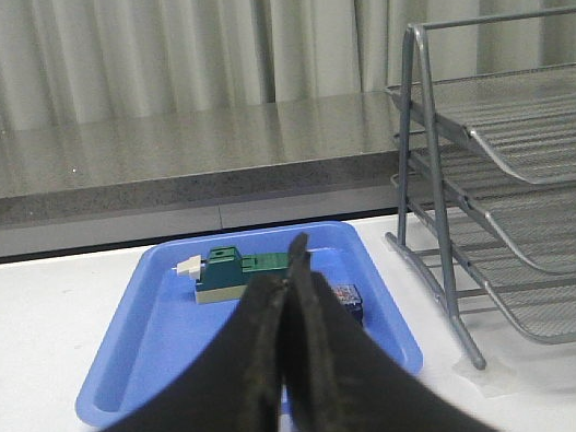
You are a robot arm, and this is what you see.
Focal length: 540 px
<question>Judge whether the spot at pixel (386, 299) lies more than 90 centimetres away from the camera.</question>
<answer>no</answer>
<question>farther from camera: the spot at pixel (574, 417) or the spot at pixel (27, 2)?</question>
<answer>the spot at pixel (27, 2)</answer>
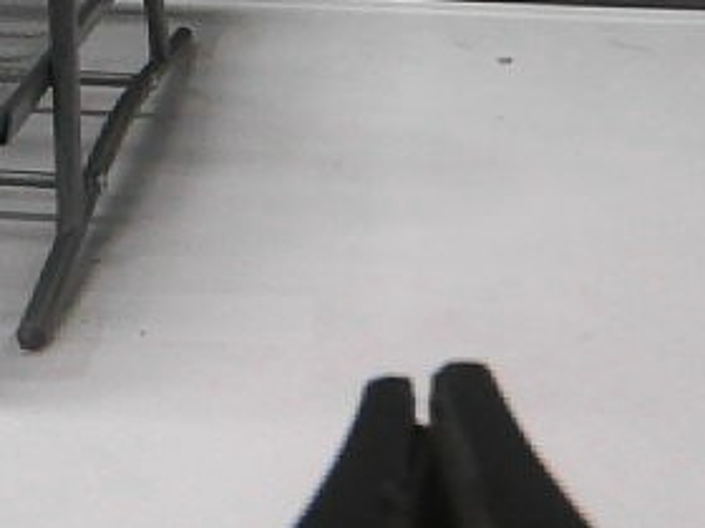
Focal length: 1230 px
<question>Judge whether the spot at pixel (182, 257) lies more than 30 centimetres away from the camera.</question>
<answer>yes</answer>
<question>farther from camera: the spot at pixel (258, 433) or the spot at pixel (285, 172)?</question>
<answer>the spot at pixel (285, 172)</answer>
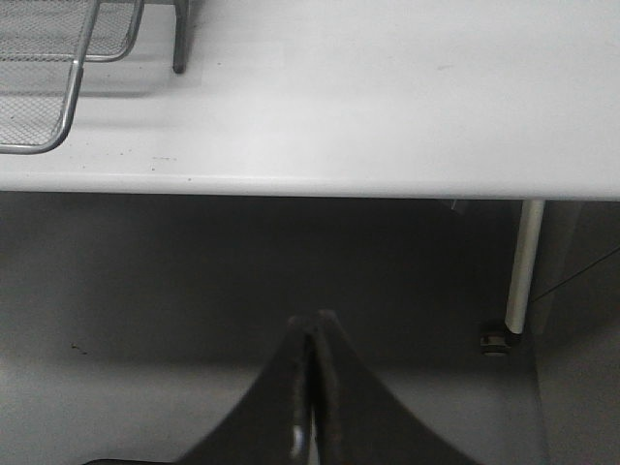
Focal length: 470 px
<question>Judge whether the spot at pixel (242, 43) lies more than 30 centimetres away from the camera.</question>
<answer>yes</answer>
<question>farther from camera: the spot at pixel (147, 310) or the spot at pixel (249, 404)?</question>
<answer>the spot at pixel (147, 310)</answer>
